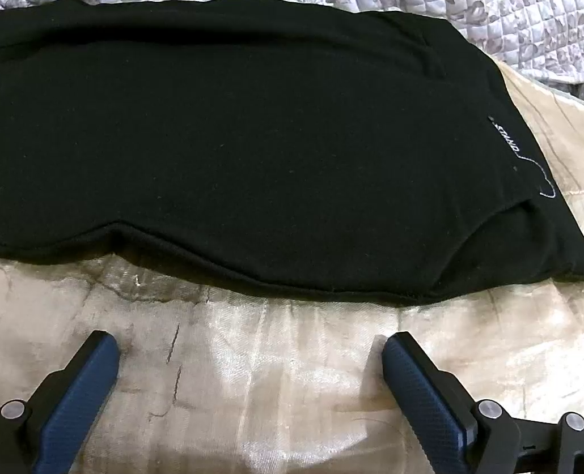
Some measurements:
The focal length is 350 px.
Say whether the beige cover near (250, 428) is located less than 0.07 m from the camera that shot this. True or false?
false
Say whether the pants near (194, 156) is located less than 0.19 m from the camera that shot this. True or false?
true
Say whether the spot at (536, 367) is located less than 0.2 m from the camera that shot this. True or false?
true
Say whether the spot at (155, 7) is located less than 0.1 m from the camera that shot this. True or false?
false
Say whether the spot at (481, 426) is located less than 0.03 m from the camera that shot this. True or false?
false
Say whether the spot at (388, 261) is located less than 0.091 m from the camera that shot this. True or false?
false
